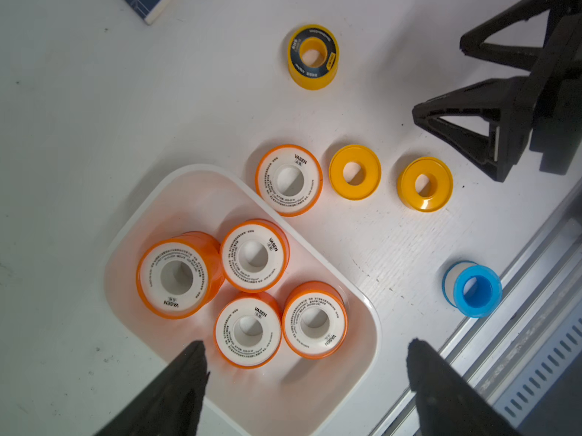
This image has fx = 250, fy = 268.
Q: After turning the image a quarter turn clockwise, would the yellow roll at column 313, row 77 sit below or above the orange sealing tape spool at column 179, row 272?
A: below
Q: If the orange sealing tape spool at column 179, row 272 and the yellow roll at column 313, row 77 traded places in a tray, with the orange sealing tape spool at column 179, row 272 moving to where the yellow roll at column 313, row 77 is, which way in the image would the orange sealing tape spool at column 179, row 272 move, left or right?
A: right
